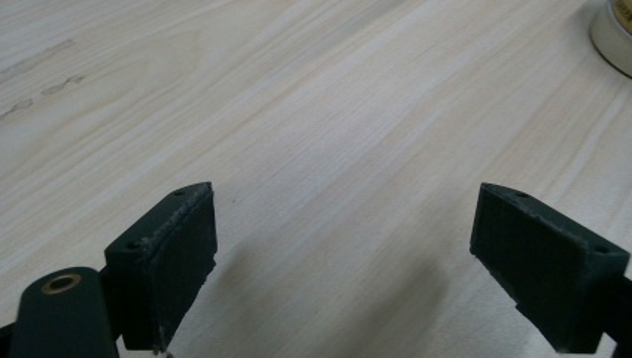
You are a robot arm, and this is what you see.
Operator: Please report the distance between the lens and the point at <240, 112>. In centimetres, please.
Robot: 14.4cm.
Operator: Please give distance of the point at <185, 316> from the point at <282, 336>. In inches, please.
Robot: 1.3in.
